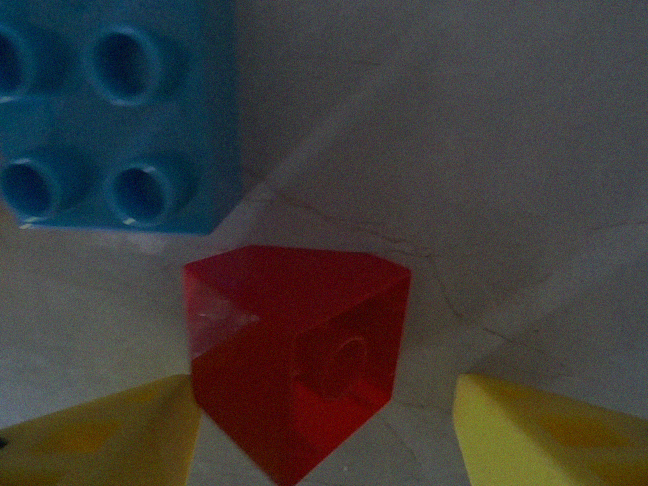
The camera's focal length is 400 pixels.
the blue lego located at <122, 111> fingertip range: 72mm.
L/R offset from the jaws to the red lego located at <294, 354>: Left 5mm.
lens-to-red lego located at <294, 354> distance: 55mm.
